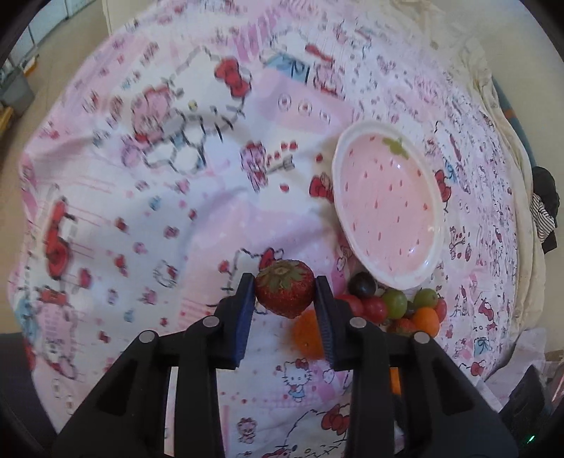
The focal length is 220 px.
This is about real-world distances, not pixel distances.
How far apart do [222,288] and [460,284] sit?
1.151 ft

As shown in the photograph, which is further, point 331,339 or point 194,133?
point 194,133

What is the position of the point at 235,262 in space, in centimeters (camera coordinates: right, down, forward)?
(-3.3, 2.5, 14.8)

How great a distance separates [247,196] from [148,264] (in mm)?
89

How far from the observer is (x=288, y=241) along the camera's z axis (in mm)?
168

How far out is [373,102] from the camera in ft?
0.808

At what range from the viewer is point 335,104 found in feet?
0.690

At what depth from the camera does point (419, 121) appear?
0.289m

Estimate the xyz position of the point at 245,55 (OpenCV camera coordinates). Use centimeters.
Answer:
(-3.9, -17.5, 16.9)

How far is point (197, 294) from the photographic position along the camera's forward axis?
139 mm

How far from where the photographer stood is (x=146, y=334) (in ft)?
0.211

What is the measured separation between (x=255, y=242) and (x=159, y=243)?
68 millimetres

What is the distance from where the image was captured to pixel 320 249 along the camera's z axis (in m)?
0.184

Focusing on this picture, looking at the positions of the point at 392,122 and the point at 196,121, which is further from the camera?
the point at 392,122

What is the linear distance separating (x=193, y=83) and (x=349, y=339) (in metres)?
0.213

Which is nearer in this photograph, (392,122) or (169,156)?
(169,156)

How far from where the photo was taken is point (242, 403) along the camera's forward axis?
4.64 inches
